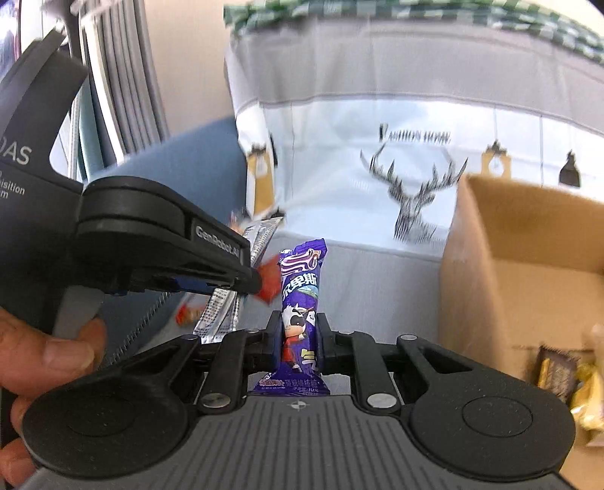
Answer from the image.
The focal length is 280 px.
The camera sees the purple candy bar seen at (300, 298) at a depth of 14 centimetres.
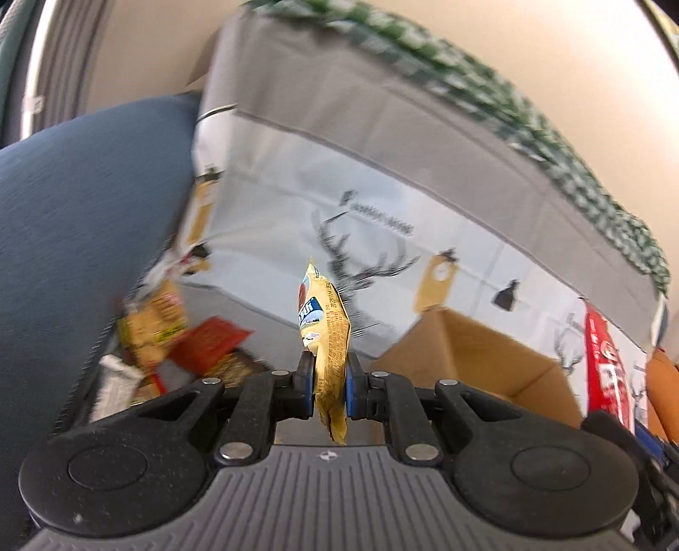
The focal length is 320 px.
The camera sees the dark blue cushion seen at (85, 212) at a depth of 18 centimetres.
